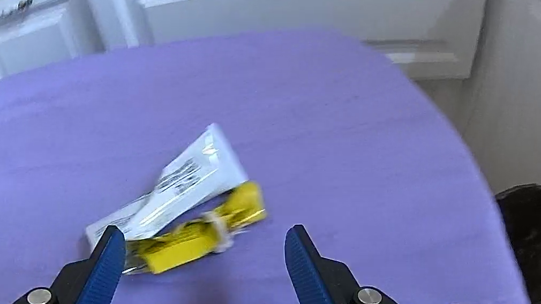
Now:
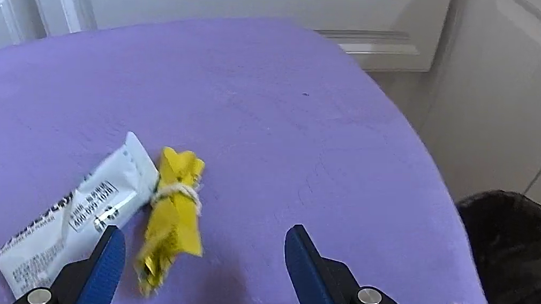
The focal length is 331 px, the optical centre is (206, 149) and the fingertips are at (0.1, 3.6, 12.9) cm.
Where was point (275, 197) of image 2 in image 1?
[325, 195]
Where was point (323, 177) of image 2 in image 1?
[370, 176]
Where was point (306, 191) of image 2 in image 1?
[354, 190]
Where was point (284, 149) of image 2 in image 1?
[335, 151]
